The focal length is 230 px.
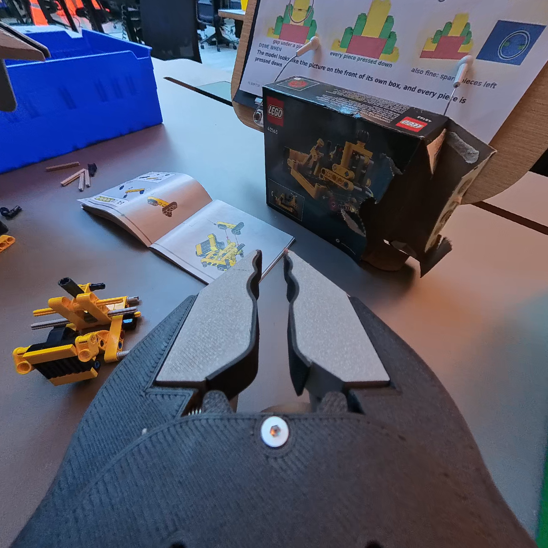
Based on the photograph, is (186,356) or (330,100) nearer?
(186,356)

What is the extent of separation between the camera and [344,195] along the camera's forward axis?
8.01 inches

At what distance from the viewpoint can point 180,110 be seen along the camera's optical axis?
47.9cm

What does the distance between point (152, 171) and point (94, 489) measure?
0.371 meters

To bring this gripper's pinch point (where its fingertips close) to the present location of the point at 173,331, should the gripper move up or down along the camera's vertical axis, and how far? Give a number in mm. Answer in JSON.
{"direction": "down", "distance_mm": 34}

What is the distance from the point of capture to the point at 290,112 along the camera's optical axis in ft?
0.631

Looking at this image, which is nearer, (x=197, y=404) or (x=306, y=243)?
(x=197, y=404)

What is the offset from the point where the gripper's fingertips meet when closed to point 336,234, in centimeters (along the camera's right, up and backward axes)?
(6.5, 2.7, -8.7)

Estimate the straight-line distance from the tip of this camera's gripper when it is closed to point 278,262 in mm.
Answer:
83

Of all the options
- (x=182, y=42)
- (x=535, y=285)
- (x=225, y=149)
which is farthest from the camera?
(x=182, y=42)

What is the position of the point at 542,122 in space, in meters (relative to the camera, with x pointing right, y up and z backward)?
(0.209, 0.118, -0.178)

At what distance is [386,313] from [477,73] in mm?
212

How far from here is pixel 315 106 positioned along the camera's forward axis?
6.89 inches

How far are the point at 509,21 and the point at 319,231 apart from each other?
210 mm

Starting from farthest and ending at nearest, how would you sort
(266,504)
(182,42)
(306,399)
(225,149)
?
(182,42)
(225,149)
(306,399)
(266,504)

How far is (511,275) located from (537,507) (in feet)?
0.639

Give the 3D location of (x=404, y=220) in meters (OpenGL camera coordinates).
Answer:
(0.109, 0.045, -0.193)

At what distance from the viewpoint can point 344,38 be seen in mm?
231

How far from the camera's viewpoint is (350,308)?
89mm

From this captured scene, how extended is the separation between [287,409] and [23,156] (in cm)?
46.0

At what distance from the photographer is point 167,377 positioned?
2.54 inches

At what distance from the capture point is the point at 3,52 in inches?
6.39

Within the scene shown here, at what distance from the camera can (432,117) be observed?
15.5 centimetres

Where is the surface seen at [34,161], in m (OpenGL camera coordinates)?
(-0.340, 0.159, -0.326)

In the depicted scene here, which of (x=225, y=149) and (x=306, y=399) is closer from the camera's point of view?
(x=306, y=399)

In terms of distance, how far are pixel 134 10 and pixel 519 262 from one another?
4622mm

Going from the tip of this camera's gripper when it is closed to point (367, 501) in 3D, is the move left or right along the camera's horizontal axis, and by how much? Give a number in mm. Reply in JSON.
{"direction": "right", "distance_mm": 17}
